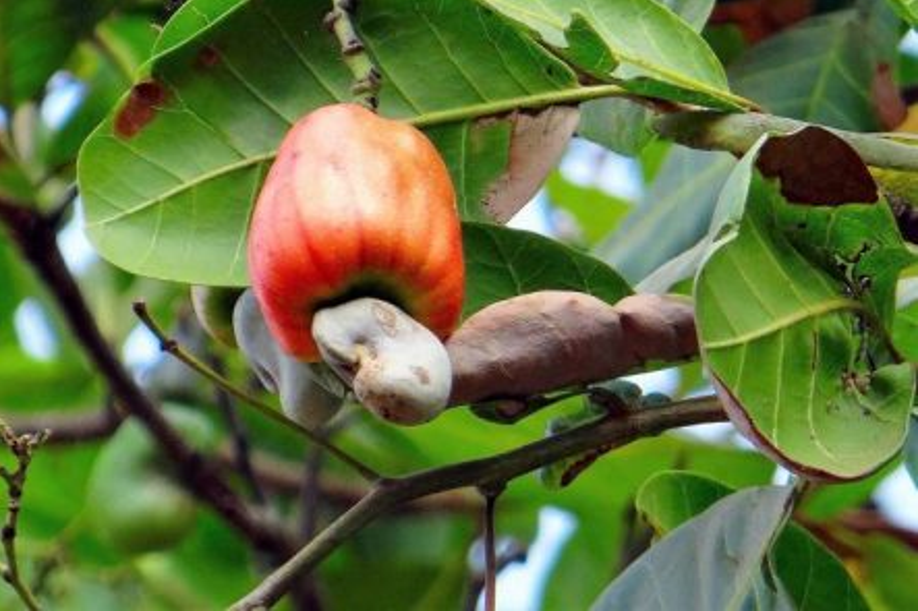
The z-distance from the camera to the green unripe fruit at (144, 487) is 115.2 cm.
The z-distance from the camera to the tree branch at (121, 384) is 110.8 cm.
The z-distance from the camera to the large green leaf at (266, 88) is 82.8 cm.
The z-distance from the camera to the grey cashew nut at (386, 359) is 71.2 cm.
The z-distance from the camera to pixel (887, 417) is 78.1 cm.
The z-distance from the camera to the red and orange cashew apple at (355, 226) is 72.4 cm.
